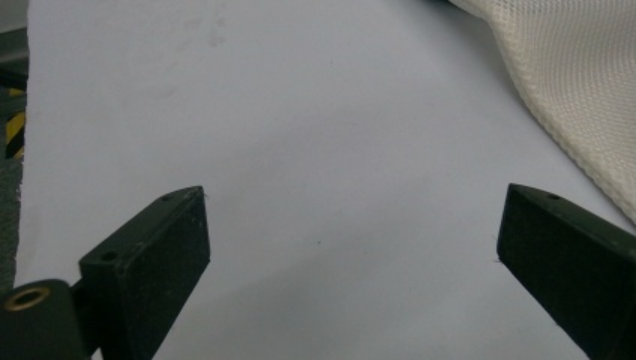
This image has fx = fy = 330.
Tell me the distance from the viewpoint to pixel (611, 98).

It's 0.187 m away.

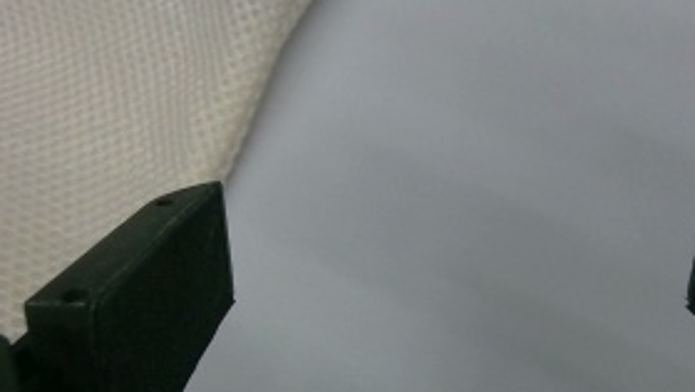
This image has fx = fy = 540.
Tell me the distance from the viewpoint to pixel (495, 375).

It's 0.144 m away.

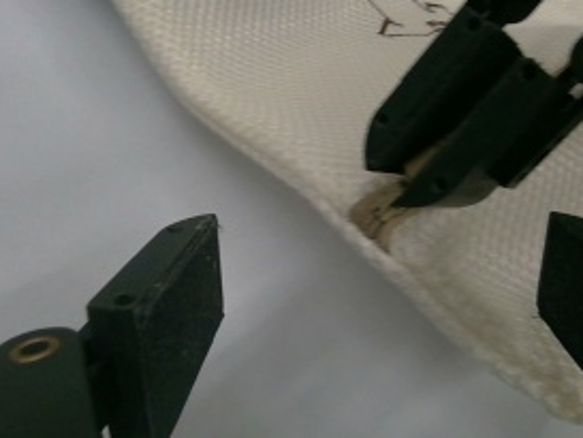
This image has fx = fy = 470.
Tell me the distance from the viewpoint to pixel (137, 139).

It's 0.184 m away.

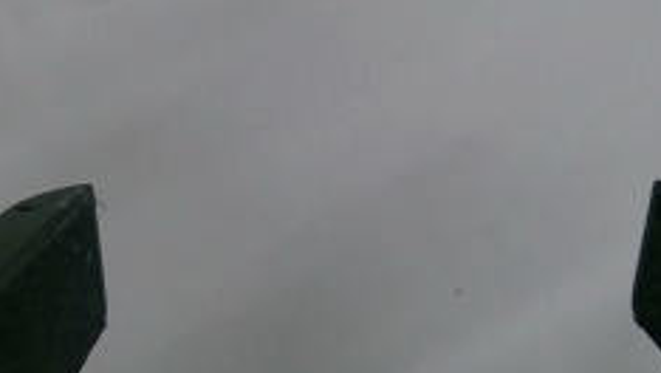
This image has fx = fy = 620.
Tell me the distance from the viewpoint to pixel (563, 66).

It's 0.170 m away.

